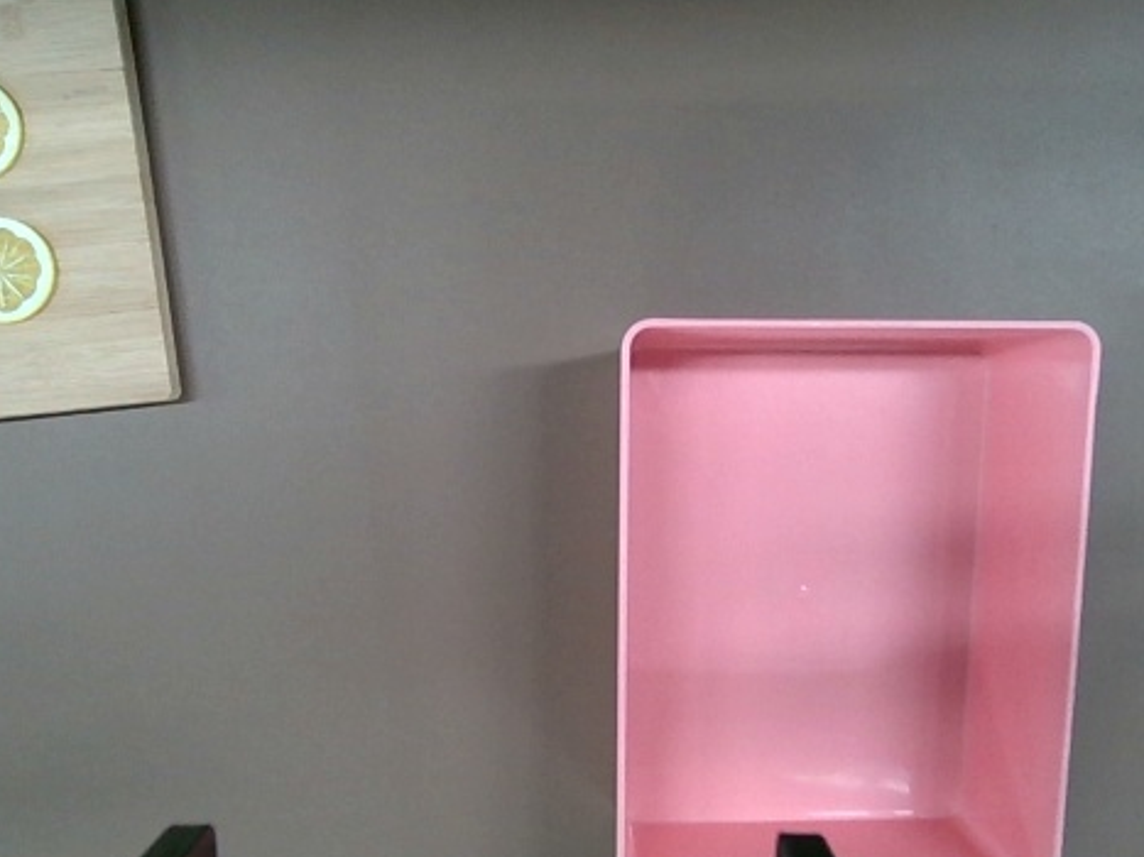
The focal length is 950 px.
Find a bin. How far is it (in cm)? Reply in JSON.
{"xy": [1042, 598], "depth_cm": 52.1}
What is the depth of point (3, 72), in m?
0.521
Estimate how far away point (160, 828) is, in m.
0.597
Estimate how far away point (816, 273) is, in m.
0.562
